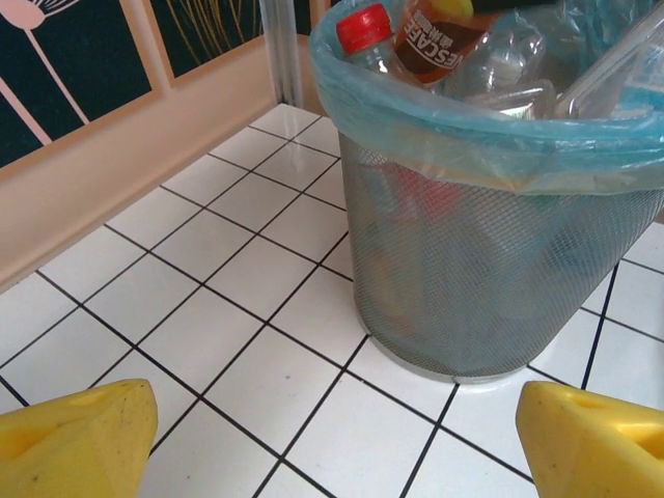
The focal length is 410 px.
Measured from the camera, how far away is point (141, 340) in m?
0.44

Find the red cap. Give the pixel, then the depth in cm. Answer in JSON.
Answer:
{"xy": [363, 29], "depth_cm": 22.7}

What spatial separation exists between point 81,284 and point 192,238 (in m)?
0.14

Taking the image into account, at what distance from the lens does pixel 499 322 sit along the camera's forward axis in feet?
0.95

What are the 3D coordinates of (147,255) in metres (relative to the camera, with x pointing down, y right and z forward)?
(0.006, -0.233, 0.524)

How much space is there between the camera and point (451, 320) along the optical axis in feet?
0.99

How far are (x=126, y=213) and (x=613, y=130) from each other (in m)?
0.58

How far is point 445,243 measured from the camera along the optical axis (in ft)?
0.80

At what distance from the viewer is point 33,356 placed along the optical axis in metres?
0.43

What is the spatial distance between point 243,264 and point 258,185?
15.5 cm

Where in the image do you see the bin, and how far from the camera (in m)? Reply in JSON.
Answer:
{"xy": [498, 259], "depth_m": 0.240}

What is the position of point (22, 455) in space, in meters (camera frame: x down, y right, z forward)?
(0.031, -0.046, 0.061)

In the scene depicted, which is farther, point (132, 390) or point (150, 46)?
point (150, 46)

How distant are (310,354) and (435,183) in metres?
0.26

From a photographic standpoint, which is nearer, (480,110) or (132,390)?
(132,390)

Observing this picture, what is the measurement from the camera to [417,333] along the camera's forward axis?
0.34 m

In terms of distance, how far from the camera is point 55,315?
464 mm

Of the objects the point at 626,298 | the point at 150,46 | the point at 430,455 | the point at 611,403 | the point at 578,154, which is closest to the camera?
the point at 611,403

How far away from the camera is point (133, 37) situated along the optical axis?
0.54 meters
